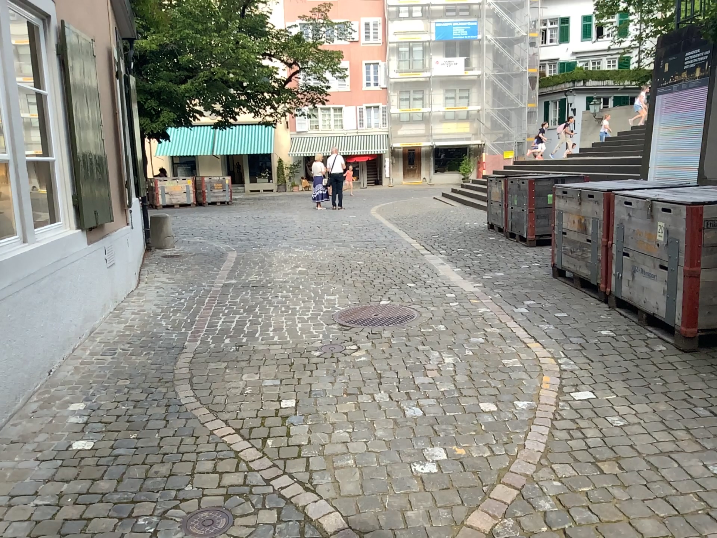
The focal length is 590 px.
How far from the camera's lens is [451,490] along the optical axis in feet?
7.99

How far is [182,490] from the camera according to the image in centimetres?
248

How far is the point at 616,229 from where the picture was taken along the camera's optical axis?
4.70 meters

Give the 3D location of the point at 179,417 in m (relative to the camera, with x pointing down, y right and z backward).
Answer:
(0.79, -0.92, -3.16)

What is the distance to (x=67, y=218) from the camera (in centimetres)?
436

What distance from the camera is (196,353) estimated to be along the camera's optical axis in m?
4.16

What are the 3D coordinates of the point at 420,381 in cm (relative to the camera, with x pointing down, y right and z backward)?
(67, 41, -357)

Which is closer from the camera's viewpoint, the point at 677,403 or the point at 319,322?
the point at 677,403

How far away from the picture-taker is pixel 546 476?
2.49m

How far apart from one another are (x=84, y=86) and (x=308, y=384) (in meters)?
2.97

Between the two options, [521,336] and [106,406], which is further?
[521,336]

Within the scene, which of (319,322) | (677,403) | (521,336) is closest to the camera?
(677,403)

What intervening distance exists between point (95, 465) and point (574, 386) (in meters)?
2.54

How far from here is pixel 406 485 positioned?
8.15ft

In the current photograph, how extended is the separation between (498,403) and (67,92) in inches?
144

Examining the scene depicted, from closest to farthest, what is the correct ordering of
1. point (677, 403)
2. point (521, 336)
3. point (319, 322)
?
point (677, 403) < point (521, 336) < point (319, 322)

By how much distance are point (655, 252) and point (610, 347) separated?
0.72 metres

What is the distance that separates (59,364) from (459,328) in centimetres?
281

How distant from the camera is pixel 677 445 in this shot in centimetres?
269

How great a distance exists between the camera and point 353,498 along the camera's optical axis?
2.40 m

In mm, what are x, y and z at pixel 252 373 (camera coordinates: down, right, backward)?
(659, -640, -3789)

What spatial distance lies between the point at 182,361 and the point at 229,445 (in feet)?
4.22
